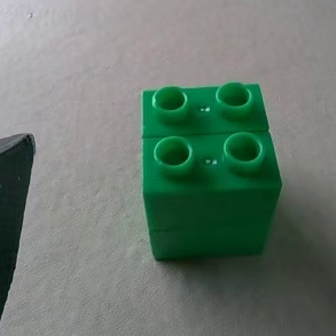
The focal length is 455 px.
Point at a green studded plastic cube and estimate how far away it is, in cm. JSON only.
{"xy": [210, 172], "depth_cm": 10.6}
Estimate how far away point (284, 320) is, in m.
0.118
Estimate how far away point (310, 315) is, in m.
0.117
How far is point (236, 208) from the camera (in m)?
0.109
